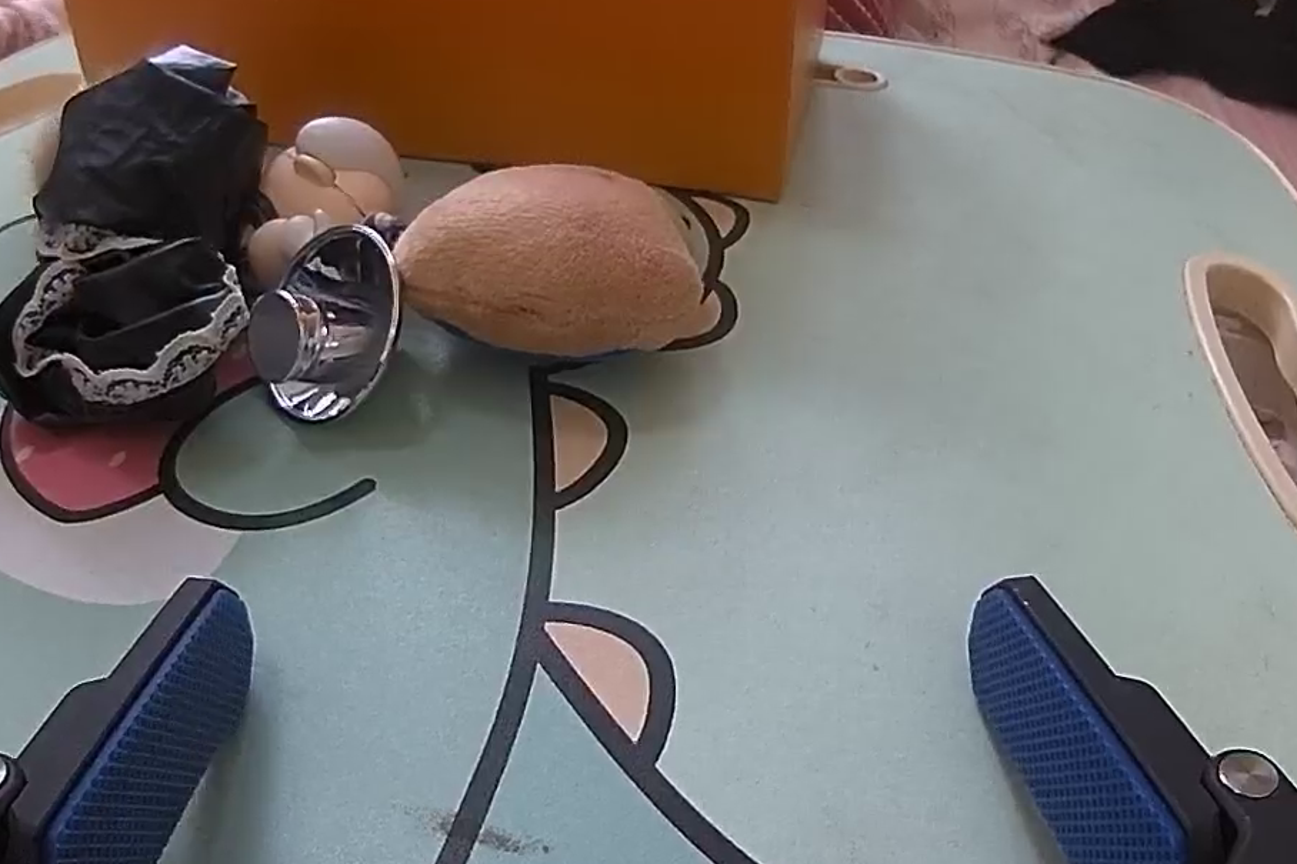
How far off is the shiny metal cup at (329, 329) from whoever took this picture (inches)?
about 6.2 inches
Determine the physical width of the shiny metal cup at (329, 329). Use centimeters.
about 3.5 centimeters
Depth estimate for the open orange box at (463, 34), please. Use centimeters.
about 22.2 centimeters
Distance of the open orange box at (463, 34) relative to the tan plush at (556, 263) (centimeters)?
about 9.9 centimeters
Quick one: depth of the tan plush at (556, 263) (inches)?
about 6.1 inches
